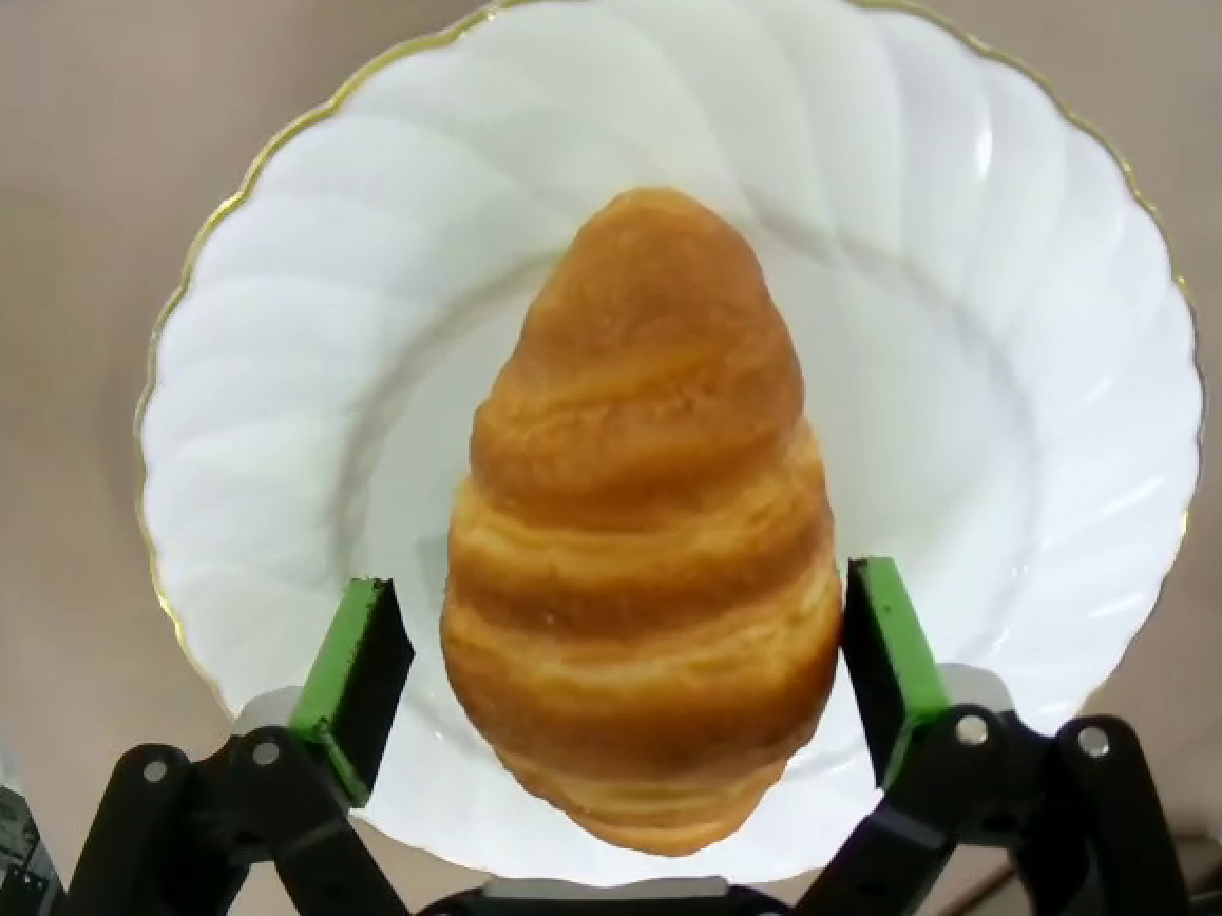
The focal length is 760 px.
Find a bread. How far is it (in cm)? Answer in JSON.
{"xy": [644, 600], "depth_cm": 10.1}
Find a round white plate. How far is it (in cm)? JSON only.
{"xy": [963, 252], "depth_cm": 11.2}
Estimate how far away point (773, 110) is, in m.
0.101
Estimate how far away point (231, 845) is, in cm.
8.5
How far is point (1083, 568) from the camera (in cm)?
14.2
